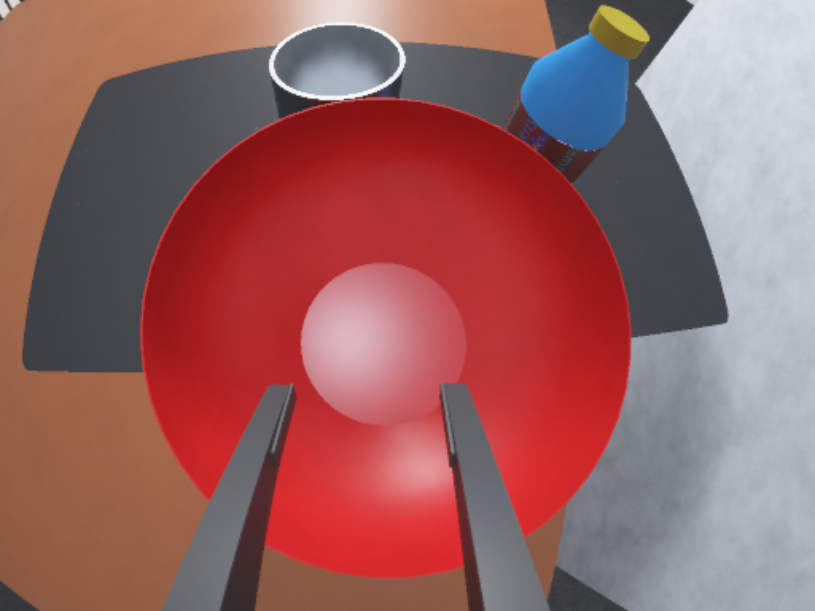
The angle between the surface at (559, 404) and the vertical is 28°.
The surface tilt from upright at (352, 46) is 0°.
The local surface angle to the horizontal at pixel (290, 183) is 62°.
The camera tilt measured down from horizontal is 72°.
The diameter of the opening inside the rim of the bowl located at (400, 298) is 23.6 centimeters.
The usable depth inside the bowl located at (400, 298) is 9.5 centimeters.
